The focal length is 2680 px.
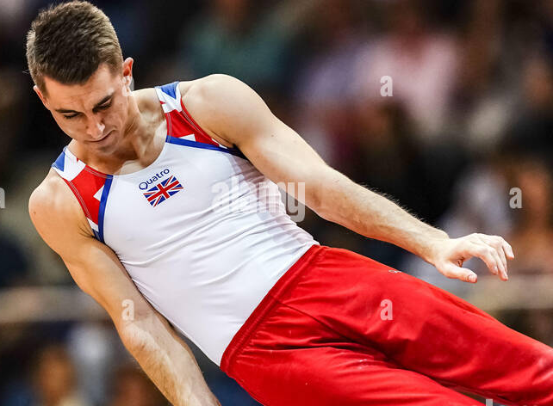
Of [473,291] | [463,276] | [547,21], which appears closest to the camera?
[463,276]

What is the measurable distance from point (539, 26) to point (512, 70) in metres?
0.29

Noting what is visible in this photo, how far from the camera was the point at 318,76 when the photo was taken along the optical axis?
44.2 feet

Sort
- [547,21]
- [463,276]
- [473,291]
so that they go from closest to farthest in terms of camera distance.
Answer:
1. [463,276]
2. [473,291]
3. [547,21]

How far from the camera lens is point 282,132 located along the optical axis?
698 centimetres

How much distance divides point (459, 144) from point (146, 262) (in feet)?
18.7

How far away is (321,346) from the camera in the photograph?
6.75 m

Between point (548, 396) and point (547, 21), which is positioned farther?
point (547, 21)

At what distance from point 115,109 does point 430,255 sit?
918 millimetres

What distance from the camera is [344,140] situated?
1266 centimetres

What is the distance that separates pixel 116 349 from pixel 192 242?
5.12m

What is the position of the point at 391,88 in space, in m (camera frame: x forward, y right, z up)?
(12.83, 0.55, 0.55)

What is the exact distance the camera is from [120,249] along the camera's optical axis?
7.02 meters

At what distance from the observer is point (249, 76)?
13.6 metres

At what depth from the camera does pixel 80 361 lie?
39.5ft

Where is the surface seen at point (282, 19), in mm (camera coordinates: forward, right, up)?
(13984, 34, 959)

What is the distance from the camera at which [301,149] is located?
689 cm

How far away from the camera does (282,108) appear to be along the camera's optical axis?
42.9 ft

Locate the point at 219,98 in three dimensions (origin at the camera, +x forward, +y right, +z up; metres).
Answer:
(6.98, -0.15, 0.27)

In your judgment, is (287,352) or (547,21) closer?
(287,352)

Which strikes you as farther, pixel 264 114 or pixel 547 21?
pixel 547 21

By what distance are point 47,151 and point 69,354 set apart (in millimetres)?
1973

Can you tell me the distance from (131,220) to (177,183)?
0.50ft
